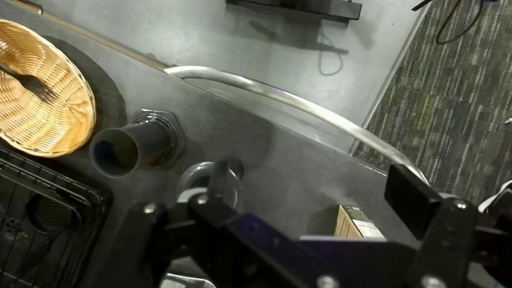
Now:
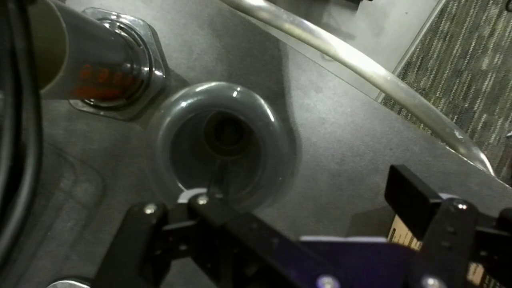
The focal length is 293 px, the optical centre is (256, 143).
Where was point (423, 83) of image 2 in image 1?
[417, 84]
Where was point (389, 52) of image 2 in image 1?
[381, 60]
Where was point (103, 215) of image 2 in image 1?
hidden
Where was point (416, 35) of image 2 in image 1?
[405, 42]
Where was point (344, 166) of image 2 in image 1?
[301, 184]
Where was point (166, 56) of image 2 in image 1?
[184, 130]
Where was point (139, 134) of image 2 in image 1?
[173, 176]
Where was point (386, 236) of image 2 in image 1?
[335, 226]
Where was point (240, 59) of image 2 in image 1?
[227, 126]
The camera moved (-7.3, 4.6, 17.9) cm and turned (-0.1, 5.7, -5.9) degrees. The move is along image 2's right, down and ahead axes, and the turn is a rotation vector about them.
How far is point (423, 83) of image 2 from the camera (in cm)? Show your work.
Same point in image 1: (417, 84)
Lens distortion: small
Corrected for the turn = (417, 84) rotated by (0.1, -5.7, 5.9) degrees = (386, 101)
Shift in x = 386 - 423 = -37 px
Pixels from centre = 386 - 256 = 130 px
Depth = (focal length * move right - pixels from centre * move ahead) / shift = (293 * (-7.3) - 130 * 17.9) / (-37) = (-2138.9 - 2327) / (-37) = -4465.9 / (-37) = 120.7 cm
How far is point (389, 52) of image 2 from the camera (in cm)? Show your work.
Same point in image 1: (381, 60)
Lens distortion: small
Corrected for the turn = (381, 60) rotated by (0.1, -5.7, 5.9) degrees = (355, 74)
Shift in x = 355 - 389 = -34 px
Pixels from centre = 355 - 256 = 99 px
Depth = (focal length * move right - pixels from centre * move ahead) / shift = (293 * (-7.3) - 99 * 17.9) / (-34) = (-2138.9 - 1772.1) / (-34) = -3911 / (-34) = 115.0 cm
